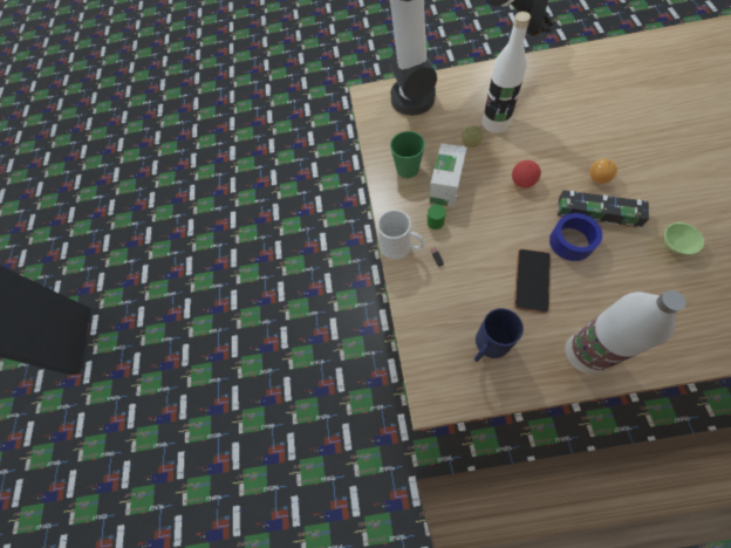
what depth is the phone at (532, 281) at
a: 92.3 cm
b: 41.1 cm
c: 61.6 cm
a: 92.3 cm
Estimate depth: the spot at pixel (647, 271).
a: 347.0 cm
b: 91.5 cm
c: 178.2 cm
b: 91.5 cm
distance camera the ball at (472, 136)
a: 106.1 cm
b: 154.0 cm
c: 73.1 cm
a: 106.1 cm
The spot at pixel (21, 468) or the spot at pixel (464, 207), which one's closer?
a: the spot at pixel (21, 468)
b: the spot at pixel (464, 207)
b: the spot at pixel (464, 207)
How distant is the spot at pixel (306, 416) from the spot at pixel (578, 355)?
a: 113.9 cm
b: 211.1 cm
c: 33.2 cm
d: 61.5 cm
a: 113.9 cm
